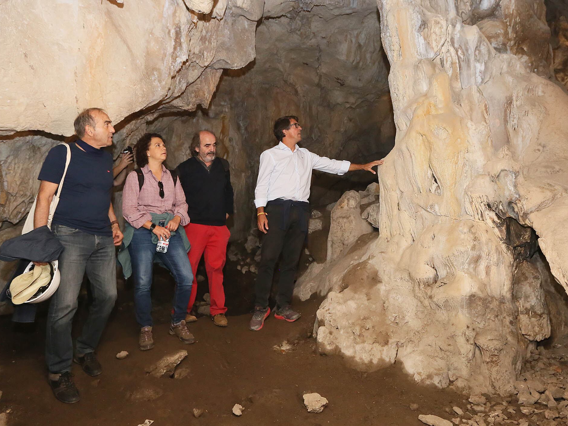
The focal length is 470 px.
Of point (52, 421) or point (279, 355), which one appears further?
point (279, 355)

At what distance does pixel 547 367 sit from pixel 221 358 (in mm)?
2942

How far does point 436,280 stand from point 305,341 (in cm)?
142

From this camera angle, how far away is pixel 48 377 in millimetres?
3834

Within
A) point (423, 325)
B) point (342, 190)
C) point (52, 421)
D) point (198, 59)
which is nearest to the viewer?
point (52, 421)

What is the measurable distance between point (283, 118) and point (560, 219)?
112 inches

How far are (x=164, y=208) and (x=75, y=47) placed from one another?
161 centimetres

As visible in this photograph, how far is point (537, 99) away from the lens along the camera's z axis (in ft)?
14.8

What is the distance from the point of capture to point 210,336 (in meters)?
4.84

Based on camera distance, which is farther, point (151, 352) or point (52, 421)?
point (151, 352)

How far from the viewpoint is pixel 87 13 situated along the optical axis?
159 inches

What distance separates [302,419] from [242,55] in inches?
163

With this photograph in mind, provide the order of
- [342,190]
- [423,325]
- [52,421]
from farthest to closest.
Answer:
1. [342,190]
2. [423,325]
3. [52,421]

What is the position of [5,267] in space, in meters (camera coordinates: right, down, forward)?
(-3.44, 0.67, 5.82)

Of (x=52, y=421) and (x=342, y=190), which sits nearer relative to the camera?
(x=52, y=421)

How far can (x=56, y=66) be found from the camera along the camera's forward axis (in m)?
4.06

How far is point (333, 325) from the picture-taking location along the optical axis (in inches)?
178

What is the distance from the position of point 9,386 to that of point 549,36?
6.29m

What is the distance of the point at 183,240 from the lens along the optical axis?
4.73 meters

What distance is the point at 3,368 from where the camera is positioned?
13.7ft

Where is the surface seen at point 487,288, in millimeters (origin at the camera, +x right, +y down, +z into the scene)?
(1764, 652, 4101)

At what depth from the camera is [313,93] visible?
8674 mm

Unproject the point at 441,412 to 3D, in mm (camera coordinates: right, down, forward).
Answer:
(1212, 1532, 3640)
